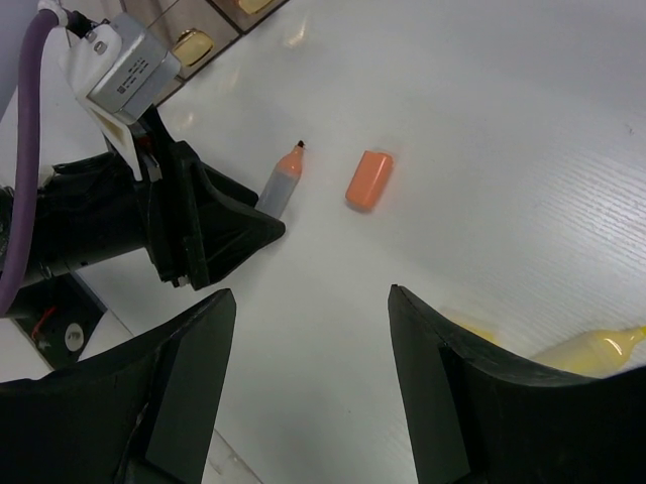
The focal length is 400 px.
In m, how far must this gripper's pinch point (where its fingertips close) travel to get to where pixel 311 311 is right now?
0.167

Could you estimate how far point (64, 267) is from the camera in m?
0.229

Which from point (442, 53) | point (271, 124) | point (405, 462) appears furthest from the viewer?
point (271, 124)

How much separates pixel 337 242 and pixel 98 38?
0.641ft

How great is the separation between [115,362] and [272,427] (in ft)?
0.867

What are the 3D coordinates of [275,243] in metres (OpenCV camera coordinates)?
(-0.042, -0.001, 0.334)

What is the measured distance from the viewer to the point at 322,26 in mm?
341

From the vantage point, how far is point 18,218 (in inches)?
6.84

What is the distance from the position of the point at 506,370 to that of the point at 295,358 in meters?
0.258

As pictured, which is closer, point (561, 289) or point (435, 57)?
point (561, 289)

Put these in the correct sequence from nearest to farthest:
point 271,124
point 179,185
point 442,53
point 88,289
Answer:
point 179,185 < point 442,53 < point 271,124 < point 88,289

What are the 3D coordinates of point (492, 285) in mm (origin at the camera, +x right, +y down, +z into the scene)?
(108, 27, 258)

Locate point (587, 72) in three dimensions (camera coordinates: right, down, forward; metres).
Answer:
(0.166, -0.109, 0.248)

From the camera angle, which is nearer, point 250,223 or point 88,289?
point 250,223

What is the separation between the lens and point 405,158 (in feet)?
0.965

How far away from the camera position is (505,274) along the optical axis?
0.255m

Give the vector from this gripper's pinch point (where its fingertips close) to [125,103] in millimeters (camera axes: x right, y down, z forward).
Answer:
(-89, -86, 37)

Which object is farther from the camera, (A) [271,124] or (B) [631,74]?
(A) [271,124]

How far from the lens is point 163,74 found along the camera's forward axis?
188mm

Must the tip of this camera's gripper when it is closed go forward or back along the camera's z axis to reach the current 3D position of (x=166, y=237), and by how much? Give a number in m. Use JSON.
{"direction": "forward", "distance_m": 0.093}

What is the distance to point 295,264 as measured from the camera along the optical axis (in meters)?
0.324

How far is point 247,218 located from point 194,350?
0.185 m

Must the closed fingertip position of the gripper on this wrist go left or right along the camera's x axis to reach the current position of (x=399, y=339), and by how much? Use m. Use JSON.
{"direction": "right", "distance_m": 0.029}

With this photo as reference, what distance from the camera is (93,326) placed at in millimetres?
415

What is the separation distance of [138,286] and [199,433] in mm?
328

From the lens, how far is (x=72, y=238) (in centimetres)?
22.2

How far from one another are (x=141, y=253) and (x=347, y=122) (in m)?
0.244
